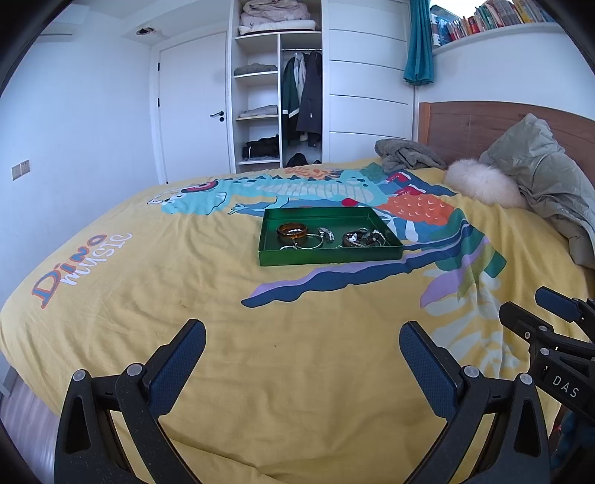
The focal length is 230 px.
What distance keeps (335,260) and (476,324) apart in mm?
295

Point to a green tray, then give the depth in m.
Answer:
(327,256), 0.447 m

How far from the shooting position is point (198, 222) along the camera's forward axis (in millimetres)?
625

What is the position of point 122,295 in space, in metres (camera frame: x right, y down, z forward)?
(-0.357, 0.082, 0.346)

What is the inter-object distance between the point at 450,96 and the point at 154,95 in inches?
110.50

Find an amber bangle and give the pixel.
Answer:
[292,230]

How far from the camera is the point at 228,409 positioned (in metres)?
0.211

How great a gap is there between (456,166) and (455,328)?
0.593 m

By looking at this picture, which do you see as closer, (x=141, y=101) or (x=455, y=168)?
(x=455, y=168)

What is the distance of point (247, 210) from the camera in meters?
0.678

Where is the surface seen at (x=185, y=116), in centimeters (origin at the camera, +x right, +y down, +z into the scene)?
(-125.0, -146.2, 189.5)

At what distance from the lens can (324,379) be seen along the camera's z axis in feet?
0.813

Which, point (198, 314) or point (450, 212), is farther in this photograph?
point (450, 212)

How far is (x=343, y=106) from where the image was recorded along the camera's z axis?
1.443m

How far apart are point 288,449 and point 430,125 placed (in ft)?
5.605

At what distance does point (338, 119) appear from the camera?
4.918 ft

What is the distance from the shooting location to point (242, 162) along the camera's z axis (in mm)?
1761

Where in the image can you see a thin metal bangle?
(309, 242)

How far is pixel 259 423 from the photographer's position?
200 millimetres

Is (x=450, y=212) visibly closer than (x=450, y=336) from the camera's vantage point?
No
